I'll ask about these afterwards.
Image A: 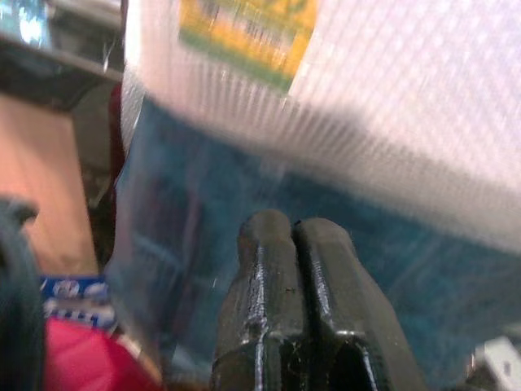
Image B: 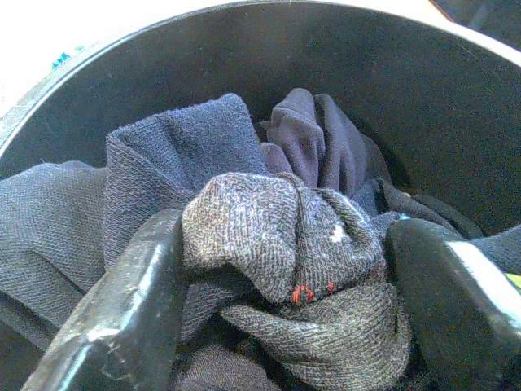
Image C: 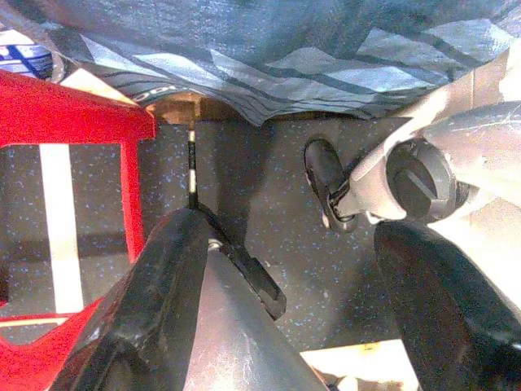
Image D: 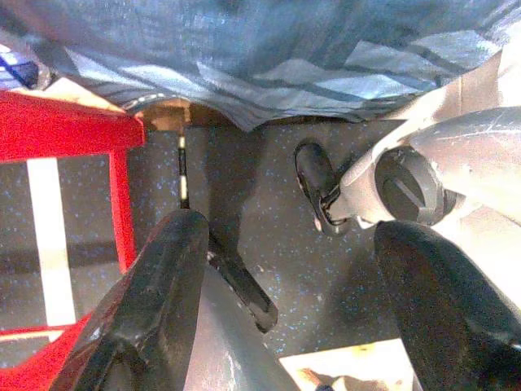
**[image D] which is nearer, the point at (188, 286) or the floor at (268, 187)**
The point at (188, 286)

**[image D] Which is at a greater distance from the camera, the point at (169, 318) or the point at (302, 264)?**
The point at (302, 264)

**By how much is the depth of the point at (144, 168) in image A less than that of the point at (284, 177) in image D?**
320mm

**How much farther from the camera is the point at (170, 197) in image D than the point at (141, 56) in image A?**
406mm

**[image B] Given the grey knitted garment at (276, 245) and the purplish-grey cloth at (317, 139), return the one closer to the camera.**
The grey knitted garment

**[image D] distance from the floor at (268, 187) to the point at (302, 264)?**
Approx. 182mm

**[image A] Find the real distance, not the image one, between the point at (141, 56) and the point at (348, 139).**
Approx. 161mm

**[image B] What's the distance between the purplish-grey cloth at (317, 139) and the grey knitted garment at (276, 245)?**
Approx. 144mm

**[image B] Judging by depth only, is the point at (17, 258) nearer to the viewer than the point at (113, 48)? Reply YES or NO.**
YES

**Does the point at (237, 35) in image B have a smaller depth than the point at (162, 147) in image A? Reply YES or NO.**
YES

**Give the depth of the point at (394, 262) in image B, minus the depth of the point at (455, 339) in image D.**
31mm

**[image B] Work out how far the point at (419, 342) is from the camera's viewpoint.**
Approx. 80mm

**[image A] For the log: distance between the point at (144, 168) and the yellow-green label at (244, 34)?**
Approx. 203mm

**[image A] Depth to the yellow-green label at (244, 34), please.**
Approx. 195mm

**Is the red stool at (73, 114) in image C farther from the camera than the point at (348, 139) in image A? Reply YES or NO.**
YES

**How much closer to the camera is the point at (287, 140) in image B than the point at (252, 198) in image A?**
108mm

